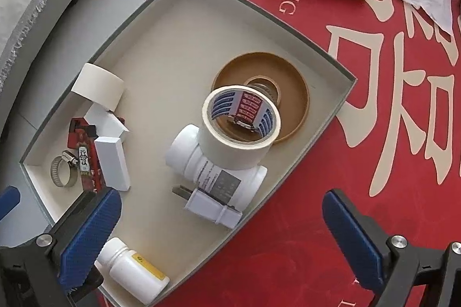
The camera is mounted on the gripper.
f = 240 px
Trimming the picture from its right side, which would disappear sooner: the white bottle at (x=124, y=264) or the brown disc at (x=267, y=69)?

The brown disc

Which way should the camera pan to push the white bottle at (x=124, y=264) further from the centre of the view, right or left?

Right

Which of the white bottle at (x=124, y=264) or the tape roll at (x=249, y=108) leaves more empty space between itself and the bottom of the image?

The tape roll

